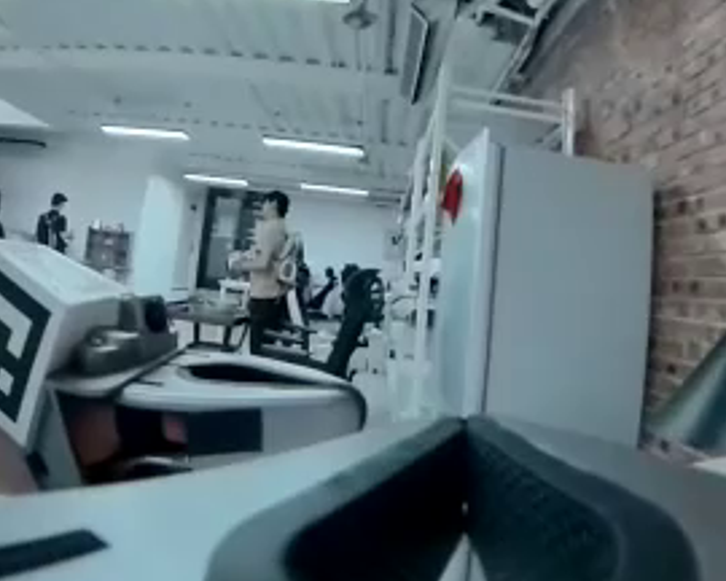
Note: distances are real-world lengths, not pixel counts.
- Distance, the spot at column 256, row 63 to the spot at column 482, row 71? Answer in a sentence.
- Measured in 3D, the distance from the spot at column 256, row 63 to the spot at column 482, row 71 is 208 centimetres.
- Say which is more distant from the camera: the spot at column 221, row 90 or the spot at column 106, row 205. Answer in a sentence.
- Between the spot at column 221, row 90 and the spot at column 106, row 205, the greater distance from the camera belongs to the spot at column 106, row 205.
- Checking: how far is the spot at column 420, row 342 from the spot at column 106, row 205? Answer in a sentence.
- Going straight from the spot at column 420, row 342 to the spot at column 106, row 205 covers 483 centimetres.
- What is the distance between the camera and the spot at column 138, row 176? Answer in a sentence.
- Along the camera's viewing axis, the spot at column 138, row 176 is 470 centimetres out.
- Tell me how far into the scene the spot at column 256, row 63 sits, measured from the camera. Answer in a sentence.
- The depth of the spot at column 256, row 63 is 331 centimetres.
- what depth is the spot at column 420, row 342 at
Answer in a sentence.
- The distance between the camera and the spot at column 420, row 342 comes out to 158 centimetres.
